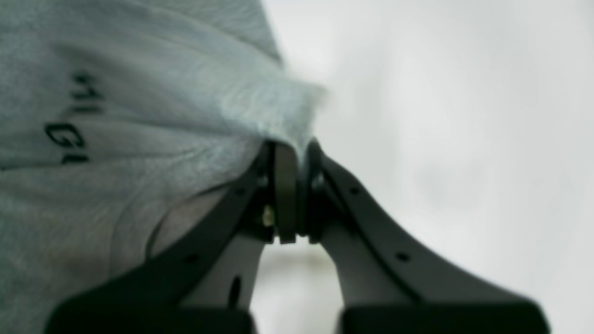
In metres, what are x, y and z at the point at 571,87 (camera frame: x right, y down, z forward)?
(0.214, -0.062, 0.195)

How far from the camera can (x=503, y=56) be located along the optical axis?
0.652ft

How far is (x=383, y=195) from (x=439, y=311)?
5.91 inches

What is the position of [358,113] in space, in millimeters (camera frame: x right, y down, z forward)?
(46, -41, 192)

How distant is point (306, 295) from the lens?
0.170m

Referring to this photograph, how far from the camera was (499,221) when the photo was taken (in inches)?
7.04

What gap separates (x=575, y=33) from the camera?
0.202m

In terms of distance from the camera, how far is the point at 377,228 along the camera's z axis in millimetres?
67

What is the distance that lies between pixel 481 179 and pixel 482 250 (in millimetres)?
50

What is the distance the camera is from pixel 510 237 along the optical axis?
177mm

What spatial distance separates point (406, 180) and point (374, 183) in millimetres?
24

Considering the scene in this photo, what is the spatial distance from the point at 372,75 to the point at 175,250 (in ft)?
0.608

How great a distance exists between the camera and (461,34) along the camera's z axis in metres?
0.202

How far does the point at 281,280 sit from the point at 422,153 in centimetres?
13.6

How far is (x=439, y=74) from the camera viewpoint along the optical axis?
0.644 ft

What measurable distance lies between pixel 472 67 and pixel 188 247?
234 millimetres

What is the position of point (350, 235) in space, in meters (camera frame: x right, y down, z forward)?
(0.015, 0.020, 0.073)

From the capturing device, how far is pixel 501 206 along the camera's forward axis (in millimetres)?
180
